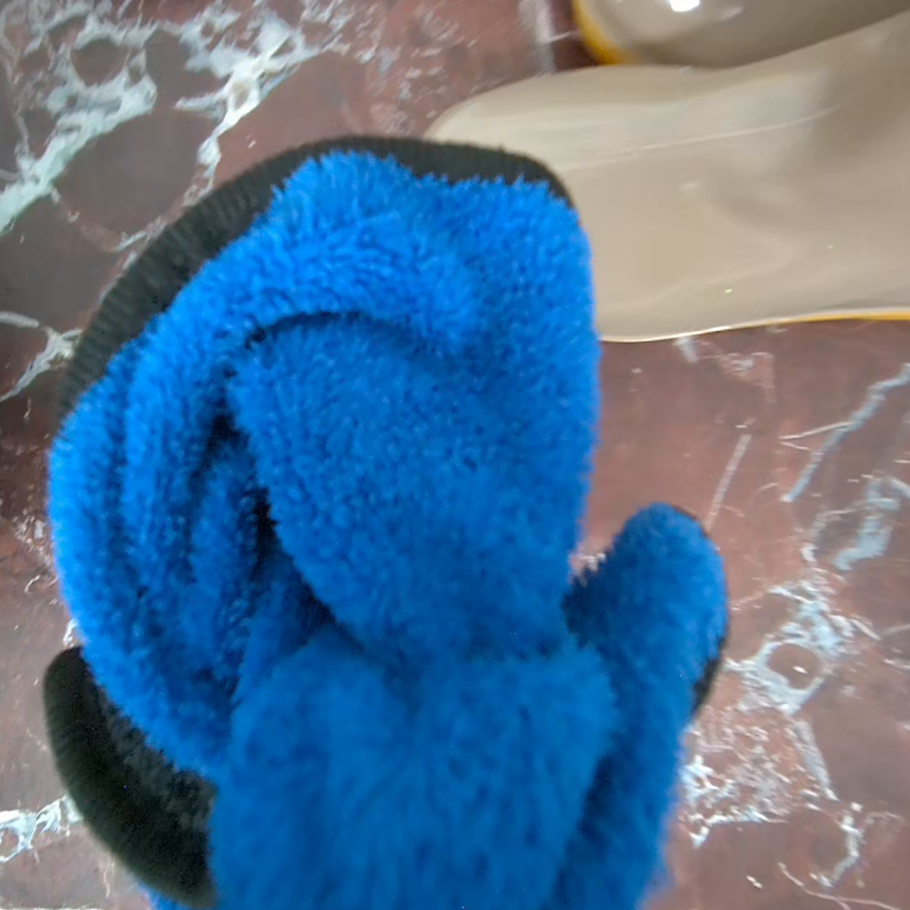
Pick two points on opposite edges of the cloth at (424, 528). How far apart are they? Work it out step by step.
True size ≈ 8.3 cm
Edge pixels: (52, 528), (701, 528)
Size in pixels = 701 - 52 = 649 px
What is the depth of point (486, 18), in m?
0.238
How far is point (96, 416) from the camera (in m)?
0.070
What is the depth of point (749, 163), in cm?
15.8
